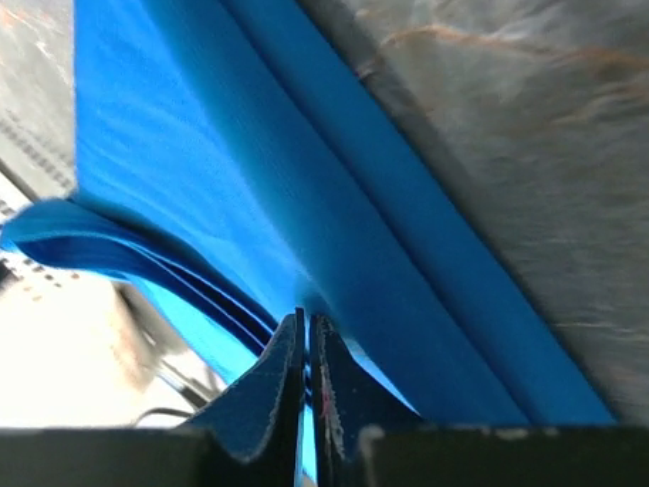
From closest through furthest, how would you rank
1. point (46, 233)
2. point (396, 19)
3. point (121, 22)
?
point (396, 19)
point (121, 22)
point (46, 233)

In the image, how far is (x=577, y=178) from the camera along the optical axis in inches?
2.53

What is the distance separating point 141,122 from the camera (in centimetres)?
13.8

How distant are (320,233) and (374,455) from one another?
5.7 centimetres

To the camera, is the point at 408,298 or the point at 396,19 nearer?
the point at 396,19

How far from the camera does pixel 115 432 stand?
34mm

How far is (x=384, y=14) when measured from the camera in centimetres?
6.8

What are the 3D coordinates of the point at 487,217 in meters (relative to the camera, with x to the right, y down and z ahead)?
(0.023, -0.004, 0.080)

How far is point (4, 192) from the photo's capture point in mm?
421

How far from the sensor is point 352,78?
0.258ft

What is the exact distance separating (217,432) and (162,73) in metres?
0.075

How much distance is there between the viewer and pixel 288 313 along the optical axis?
0.154 meters

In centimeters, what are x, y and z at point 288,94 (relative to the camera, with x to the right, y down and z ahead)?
(-0.5, -2.3, 8.4)

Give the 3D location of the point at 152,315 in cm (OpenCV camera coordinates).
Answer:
(-13.4, 5.7, 43.0)

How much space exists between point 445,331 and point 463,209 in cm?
2.1

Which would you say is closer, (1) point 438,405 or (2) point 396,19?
(2) point 396,19

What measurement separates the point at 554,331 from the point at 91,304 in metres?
0.369

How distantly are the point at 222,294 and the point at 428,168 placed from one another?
0.116 m

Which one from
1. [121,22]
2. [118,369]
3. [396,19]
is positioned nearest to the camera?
[396,19]

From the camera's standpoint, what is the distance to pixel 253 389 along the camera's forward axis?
0.308 ft

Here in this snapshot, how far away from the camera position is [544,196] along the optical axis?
2.74 inches
